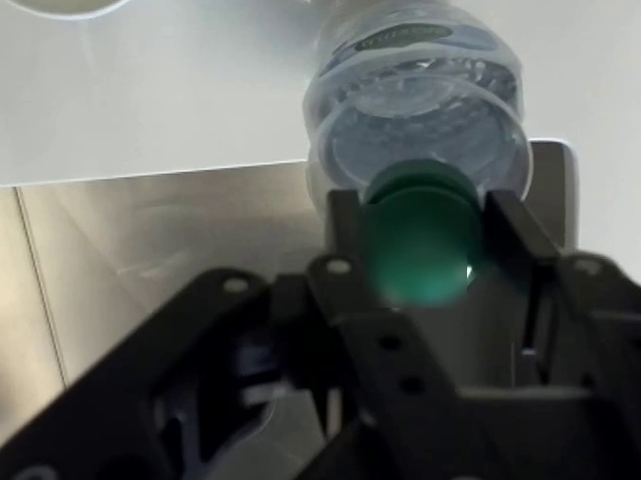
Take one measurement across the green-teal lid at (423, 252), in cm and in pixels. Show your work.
Physical size ~ 3.6 cm
Edges: (418, 159), (427, 305)
Size in the image = sqrt((427 - 418)**2 + (305 - 159)**2) = 146 px
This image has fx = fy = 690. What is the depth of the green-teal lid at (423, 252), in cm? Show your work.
Distance = focal length * physical size / size in the image = 690 * 3.6 / 146 = 17.0 cm
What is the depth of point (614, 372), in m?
0.091
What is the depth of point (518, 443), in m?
0.086
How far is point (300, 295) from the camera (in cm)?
12.5
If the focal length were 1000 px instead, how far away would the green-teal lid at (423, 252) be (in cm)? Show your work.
Distance = focal length * physical size / size in the image = 1000 * 3.6 / 146 = 24.7 cm
